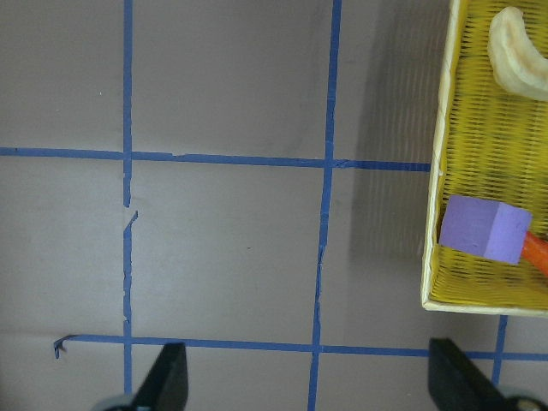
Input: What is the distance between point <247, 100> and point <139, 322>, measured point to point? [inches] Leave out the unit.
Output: 12.3
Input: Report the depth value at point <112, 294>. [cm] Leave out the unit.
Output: 50.8
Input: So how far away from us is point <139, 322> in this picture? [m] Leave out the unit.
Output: 0.513
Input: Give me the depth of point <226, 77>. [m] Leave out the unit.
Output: 0.468
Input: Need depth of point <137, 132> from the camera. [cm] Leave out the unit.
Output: 47.9
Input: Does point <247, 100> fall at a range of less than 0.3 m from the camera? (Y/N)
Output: N
